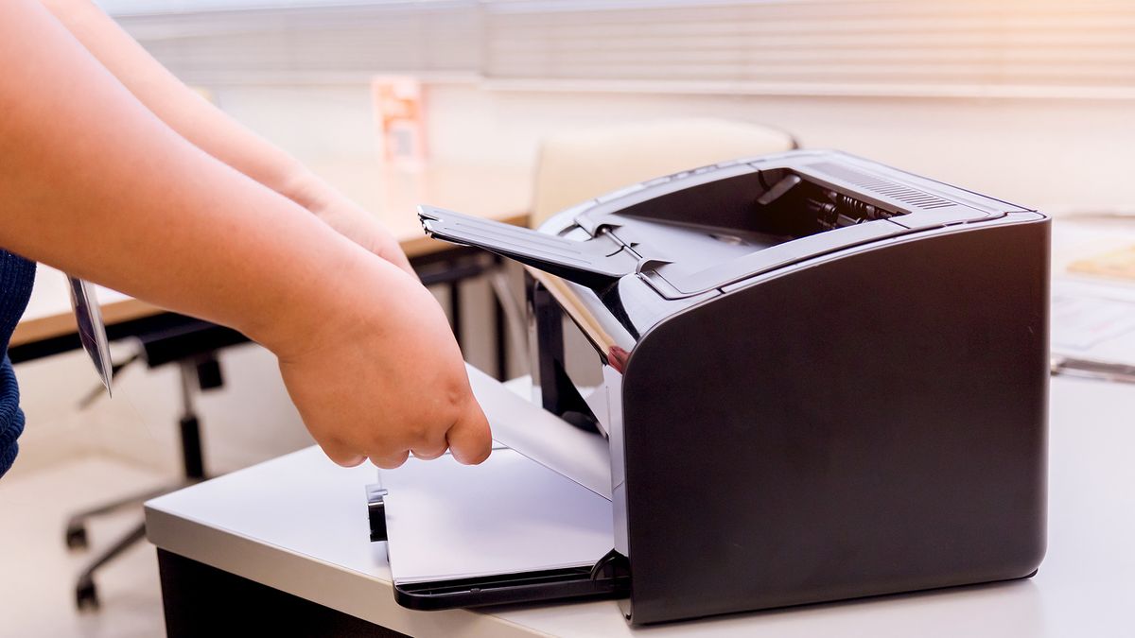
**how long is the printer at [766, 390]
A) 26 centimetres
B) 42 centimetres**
B) 42 centimetres

